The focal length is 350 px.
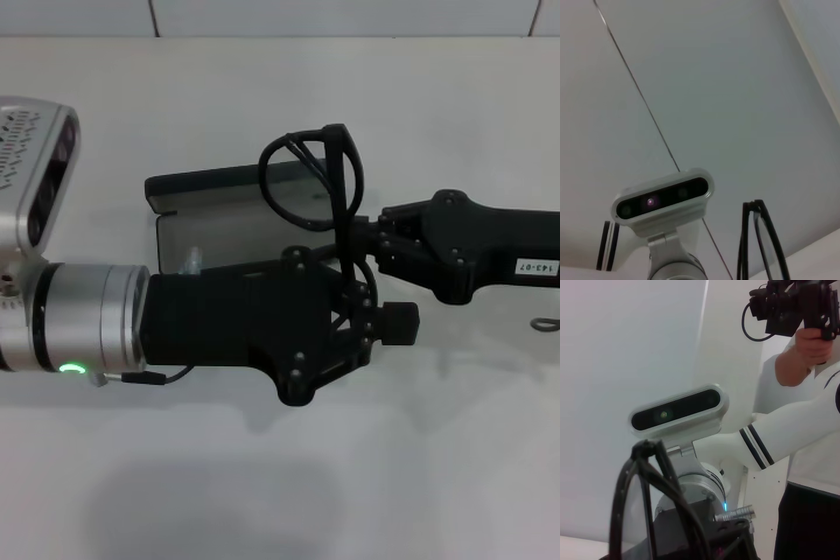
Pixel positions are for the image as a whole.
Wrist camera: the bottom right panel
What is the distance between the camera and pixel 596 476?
0.730 m

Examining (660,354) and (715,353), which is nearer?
(660,354)

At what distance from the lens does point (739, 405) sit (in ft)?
6.127

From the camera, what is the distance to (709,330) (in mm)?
1728

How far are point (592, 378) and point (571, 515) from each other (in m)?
0.286

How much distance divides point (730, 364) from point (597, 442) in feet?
3.999

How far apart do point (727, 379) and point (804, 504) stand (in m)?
0.950

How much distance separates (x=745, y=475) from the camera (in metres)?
1.849

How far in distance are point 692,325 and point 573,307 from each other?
248mm

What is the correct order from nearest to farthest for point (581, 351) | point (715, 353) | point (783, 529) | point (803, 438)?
point (803, 438)
point (581, 351)
point (783, 529)
point (715, 353)

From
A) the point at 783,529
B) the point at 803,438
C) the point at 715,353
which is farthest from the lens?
the point at 715,353

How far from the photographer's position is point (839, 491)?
0.882 m

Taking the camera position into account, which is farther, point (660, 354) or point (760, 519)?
point (760, 519)

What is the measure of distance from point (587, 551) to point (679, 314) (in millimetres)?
498

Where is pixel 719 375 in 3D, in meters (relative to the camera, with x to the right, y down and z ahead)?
(0.097, -0.219, 1.773)

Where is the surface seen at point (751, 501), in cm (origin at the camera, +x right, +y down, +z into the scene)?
(25.5, 40.9, 180.3)

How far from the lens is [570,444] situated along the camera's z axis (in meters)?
0.728

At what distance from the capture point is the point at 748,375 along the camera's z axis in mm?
1926

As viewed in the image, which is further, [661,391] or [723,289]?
[723,289]

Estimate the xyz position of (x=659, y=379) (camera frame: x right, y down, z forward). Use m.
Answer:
(-0.083, -0.083, 0.732)

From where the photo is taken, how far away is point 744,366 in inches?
75.22

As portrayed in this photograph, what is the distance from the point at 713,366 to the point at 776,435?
1.319 metres

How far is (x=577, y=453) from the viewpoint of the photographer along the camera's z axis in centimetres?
72.8
